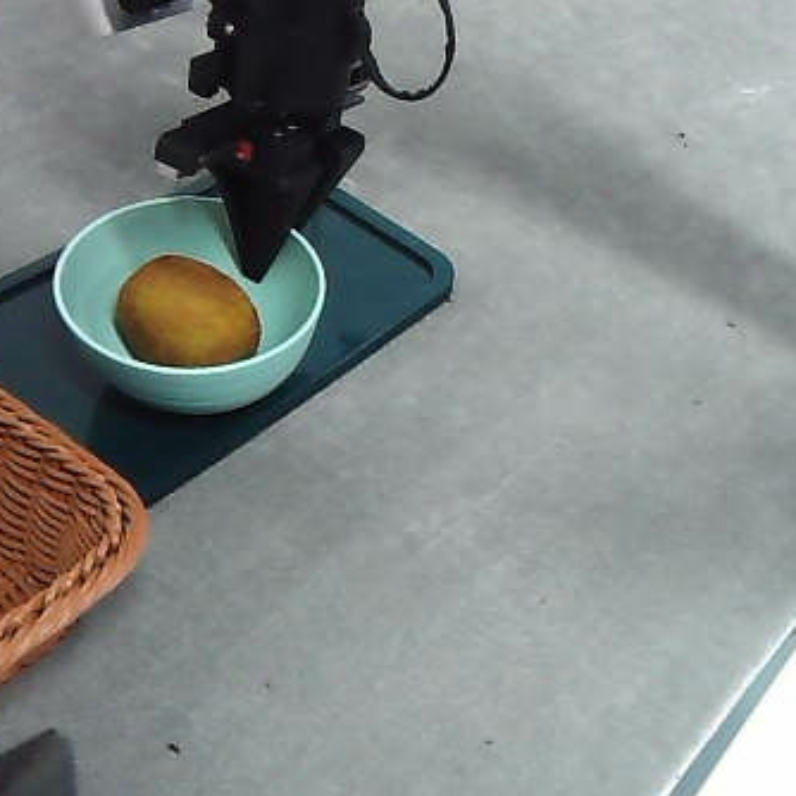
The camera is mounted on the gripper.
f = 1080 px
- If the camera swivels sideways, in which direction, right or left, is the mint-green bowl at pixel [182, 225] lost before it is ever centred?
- Right.
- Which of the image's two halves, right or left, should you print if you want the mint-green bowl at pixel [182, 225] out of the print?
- Right.
